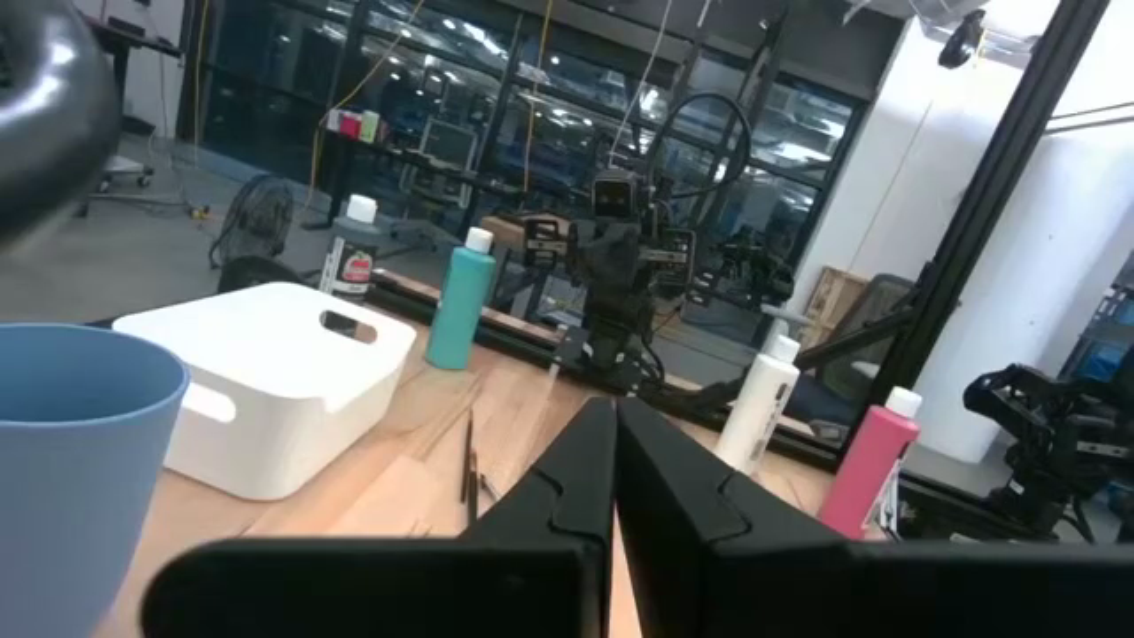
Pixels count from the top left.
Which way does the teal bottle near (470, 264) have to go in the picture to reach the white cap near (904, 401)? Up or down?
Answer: down
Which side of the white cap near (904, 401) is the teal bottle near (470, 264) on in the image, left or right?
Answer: left
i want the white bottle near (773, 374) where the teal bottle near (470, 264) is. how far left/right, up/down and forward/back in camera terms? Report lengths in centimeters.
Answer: left 33.3 centimeters, up 12.1 centimeters, forward 1.4 centimeters
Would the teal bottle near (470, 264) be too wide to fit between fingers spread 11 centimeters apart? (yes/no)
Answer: no
